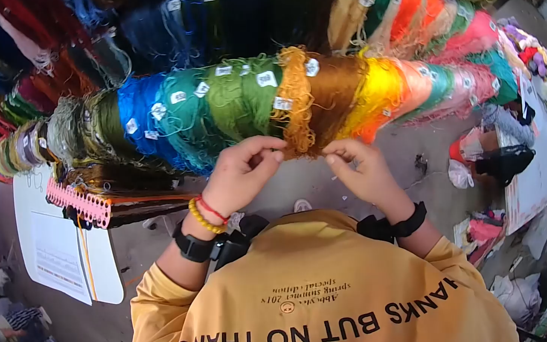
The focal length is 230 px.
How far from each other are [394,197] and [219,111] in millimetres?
264

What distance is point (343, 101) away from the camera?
303 mm

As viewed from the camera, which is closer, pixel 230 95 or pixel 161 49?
pixel 230 95

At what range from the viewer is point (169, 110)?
0.295 m

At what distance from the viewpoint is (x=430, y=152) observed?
1320 millimetres

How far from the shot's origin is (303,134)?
37.8 centimetres

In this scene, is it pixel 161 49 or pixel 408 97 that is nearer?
pixel 408 97

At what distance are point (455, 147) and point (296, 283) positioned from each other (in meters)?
1.586

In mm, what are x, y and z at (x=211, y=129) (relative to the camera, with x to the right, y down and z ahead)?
(-94, -61, 340)

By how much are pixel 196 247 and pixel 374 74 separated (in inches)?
12.84

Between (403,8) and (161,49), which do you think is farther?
(161,49)

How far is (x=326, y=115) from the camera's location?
0.343 m

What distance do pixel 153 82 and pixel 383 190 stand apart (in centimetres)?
36.3

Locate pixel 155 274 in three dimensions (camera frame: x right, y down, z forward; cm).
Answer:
(-16.2, 13.9, 26.1)

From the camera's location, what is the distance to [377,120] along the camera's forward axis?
1.208 ft

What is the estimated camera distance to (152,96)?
0.288 m

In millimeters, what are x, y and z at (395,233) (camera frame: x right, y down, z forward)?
(168, 91, 287)

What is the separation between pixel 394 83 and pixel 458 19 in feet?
0.906

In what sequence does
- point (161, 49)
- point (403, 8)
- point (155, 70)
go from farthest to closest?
point (155, 70) > point (161, 49) > point (403, 8)

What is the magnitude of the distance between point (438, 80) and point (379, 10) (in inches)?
6.25

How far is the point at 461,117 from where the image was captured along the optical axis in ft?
1.181

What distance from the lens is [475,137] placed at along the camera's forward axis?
1.122m

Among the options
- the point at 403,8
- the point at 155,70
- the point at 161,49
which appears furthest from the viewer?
the point at 155,70
